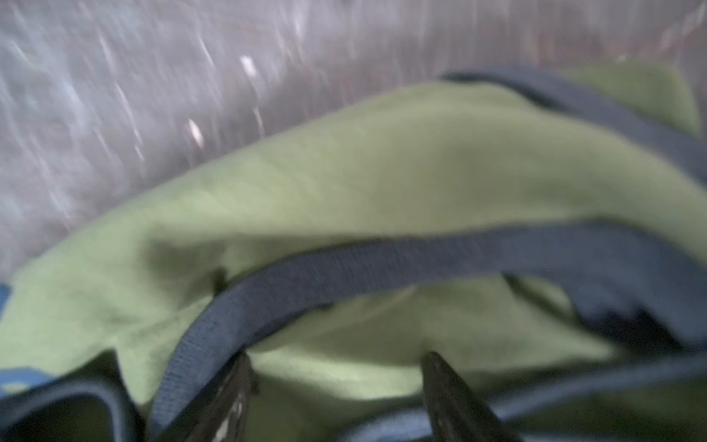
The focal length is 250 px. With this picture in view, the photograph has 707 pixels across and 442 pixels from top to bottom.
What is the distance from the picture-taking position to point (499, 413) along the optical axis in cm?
10.4

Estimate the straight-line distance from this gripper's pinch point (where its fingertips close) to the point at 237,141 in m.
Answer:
0.083

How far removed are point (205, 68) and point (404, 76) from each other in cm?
6.4

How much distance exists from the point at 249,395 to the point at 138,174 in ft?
0.271

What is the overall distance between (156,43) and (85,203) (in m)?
0.056

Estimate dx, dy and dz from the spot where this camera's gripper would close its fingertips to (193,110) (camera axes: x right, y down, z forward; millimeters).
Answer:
(-47, -84, -14)

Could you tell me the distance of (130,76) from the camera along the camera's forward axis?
0.078 m

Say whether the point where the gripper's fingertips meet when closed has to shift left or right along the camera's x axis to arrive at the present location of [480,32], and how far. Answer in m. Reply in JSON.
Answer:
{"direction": "right", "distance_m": 0.046}

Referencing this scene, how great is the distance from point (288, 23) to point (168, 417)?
0.119 meters

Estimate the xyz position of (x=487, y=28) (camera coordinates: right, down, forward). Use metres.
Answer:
(0.047, -0.058, 0.080)

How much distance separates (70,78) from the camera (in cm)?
7.8

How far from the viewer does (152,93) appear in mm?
79

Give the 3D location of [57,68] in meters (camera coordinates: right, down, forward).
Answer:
(-0.088, -0.045, 0.077)

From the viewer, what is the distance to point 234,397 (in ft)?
0.259

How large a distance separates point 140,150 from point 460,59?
109mm

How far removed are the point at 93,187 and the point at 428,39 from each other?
121 mm

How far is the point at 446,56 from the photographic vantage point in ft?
0.265

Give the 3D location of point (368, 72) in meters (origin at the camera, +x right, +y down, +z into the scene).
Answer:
(0.009, -0.045, 0.081)

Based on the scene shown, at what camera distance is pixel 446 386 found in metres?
0.073

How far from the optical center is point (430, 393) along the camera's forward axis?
3.37 inches

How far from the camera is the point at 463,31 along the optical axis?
3.13 inches
